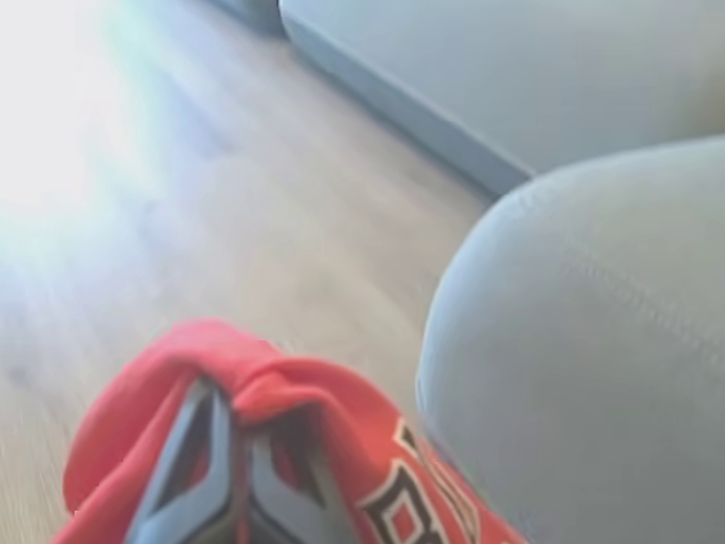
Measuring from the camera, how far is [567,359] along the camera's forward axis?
510mm

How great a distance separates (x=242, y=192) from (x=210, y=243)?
0.150 meters

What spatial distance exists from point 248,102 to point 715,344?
3.712ft

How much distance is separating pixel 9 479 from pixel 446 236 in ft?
2.257

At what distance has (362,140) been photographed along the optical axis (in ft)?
4.451

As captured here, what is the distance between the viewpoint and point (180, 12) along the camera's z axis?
1810 millimetres

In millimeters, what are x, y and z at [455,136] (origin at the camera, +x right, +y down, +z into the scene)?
(142, -215, 1220)

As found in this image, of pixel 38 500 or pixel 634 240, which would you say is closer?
pixel 634 240

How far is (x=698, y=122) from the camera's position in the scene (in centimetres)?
88.8

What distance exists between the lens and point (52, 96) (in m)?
1.376

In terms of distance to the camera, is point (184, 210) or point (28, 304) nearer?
point (28, 304)

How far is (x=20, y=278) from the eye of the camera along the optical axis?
0.929m

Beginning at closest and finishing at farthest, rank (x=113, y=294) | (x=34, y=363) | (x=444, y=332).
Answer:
(x=444, y=332) → (x=34, y=363) → (x=113, y=294)

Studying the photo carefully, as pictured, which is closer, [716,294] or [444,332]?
[716,294]

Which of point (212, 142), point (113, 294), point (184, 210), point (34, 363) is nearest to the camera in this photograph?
point (34, 363)

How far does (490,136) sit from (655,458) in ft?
2.513

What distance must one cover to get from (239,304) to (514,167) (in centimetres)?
47.1

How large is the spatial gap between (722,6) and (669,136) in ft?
0.595

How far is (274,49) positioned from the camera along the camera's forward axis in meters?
1.664

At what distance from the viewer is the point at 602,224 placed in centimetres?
52.5

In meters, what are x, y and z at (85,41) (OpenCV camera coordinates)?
(-0.613, -0.513, 1.608)

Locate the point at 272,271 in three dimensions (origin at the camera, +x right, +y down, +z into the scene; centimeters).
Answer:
(-12.3, -0.1, 100.9)

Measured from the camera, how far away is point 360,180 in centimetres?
123.7
